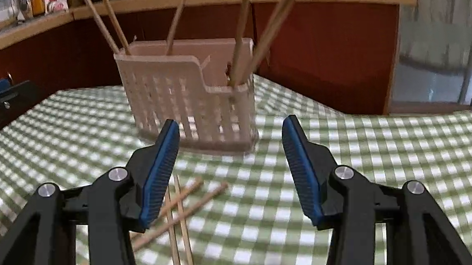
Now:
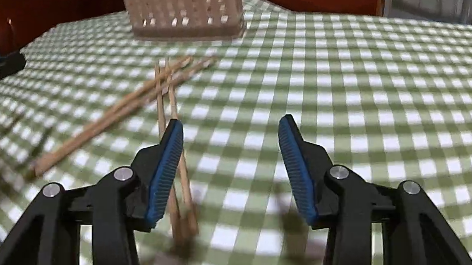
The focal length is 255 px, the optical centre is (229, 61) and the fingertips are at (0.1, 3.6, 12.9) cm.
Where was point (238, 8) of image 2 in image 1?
[251, 126]
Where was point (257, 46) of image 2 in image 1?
[270, 166]
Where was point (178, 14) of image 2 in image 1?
[186, 127]
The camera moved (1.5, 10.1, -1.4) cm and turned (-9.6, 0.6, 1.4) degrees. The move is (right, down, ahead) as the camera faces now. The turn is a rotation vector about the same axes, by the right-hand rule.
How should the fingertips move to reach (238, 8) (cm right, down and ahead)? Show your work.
In image 1: (251, 126)
Lens distortion: small
Corrected for the turn = (251, 126) rotated by (9.6, -0.6, -1.4) degrees = (249, 81)
Shift in y = 81 - 8 = 73 px
Pixels from centre = 81 - 61 = 20 px
Depth = (focal length * move down - pixels from centre * move ahead) / shift = (255 * 10.1 - 20 * (-1.4)) / 73 = (2575.5 - (-28)) / 73 = 2603.5 / 73 = 35.7 cm
Right of the camera: about 1.2 cm
Down from the camera: about -7.6 cm
Offset = (right, down, depth) - fingertips = (1.2, -7.6, 35.7) - (0.1, 3.6, 12.9) = (1.1, -11.2, 22.8) cm
Between the fingers? no
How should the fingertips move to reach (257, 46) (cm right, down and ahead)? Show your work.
In image 1: (270, 166)
Lens distortion: too large to triangulate
Depth: about 33.7 cm
Right of the camera: about 3.6 cm
Down from the camera: about -2.1 cm
Offset = (right, down, depth) - fingertips = (3.6, -2.1, 33.7) - (0.1, 3.6, 12.9) = (3.5, -5.7, 20.8) cm
Between the fingers? no
